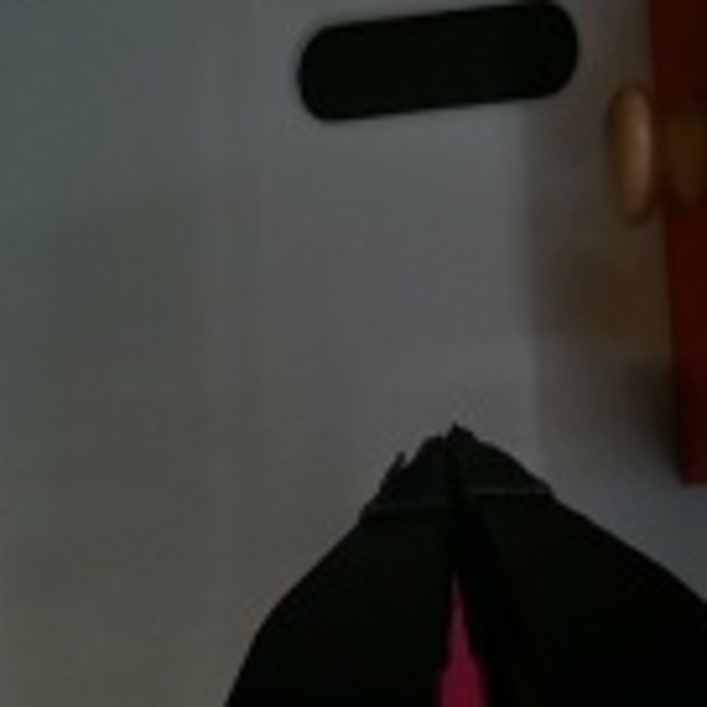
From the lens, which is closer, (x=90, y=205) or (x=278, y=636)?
(x=278, y=636)

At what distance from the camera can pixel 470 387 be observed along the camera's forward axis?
23.0 cm

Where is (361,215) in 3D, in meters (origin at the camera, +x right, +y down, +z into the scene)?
(0.003, -0.030, 0.240)

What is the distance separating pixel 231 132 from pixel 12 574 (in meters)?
0.12

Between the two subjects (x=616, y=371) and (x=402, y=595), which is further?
(x=616, y=371)

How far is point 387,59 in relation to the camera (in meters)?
0.24

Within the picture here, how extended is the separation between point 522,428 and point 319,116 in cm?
9.1

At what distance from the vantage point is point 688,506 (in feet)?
0.73

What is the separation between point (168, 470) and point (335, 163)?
0.273 feet

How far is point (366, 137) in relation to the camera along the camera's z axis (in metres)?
0.24

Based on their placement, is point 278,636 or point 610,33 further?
point 610,33

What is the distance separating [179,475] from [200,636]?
35 millimetres

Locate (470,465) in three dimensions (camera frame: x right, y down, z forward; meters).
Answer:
(0.018, 0.013, 0.123)

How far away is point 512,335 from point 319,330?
0.182 feet

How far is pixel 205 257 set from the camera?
245 millimetres

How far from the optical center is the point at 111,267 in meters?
0.25

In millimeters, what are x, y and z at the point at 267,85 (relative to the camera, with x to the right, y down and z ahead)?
(-25, -60, 248)

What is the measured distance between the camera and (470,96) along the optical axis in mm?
241

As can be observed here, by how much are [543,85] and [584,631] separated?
18.0 centimetres

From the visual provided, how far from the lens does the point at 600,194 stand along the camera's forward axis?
0.767ft

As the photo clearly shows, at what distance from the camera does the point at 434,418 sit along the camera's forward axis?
230mm
